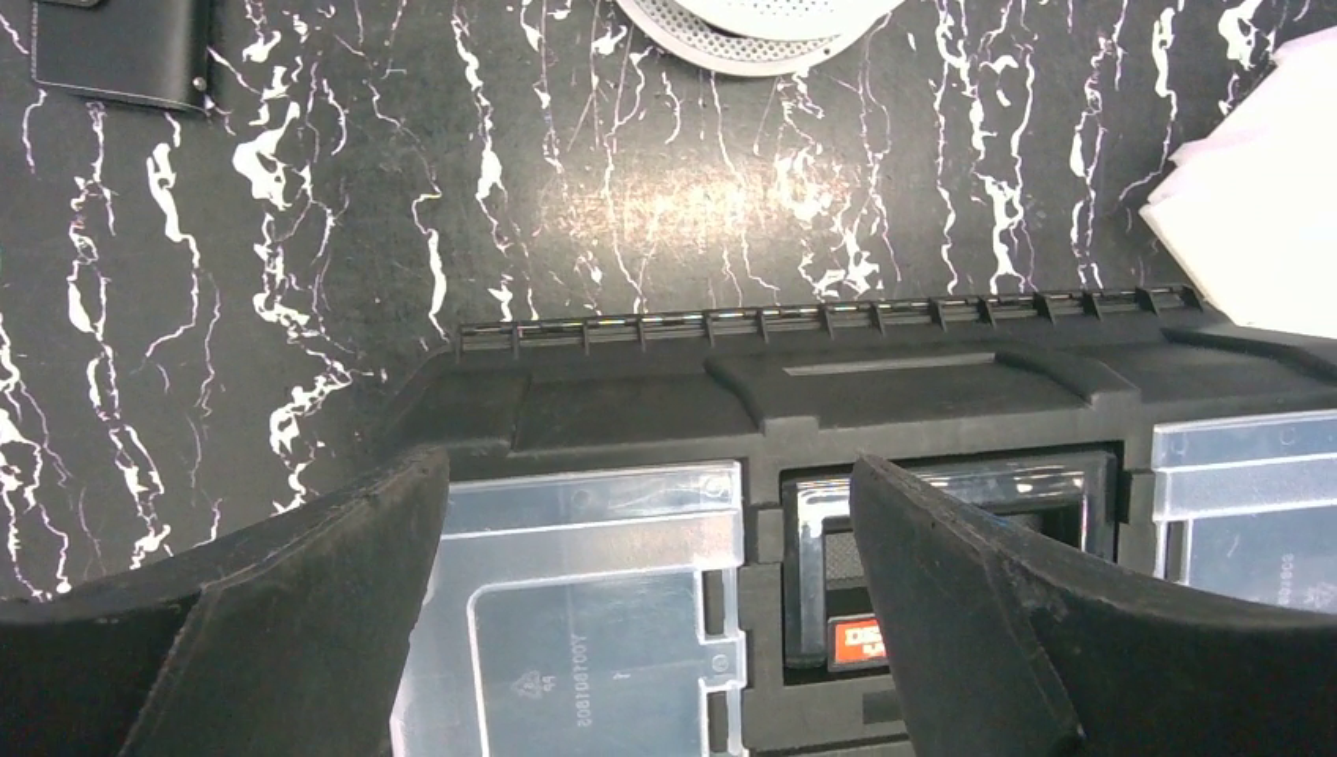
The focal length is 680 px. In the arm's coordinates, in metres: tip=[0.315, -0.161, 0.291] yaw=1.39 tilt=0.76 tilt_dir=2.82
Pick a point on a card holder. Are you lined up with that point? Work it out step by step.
Card holder: at (119, 48)
Spot straight below the gripper: (593, 356)
Gap right in the image ≈ -0.241 m
Gap up in the image ≈ 0.163 m
Image right, in the arm's axes = (cos(yaw), sin(yaw)) = (cos(1.39), sin(1.39)) = (0.180, 0.984)
Image up, in the arm's axes = (-sin(yaw), cos(yaw)) = (-0.984, 0.180)
Move = gap right × image right + gap up × image up = -0.241 × (0.180, 0.984) + 0.163 × (-0.984, 0.180) = (-0.204, -0.208) m
Target = tip + move = (0.315, -0.161) + (-0.204, -0.208) = (0.111, -0.369) m
Length of the move = √((-0.204)² + (-0.208)²) = 0.291 m
Lined up (within 0.02 m)? 0.291 ≥ 0.02, so no
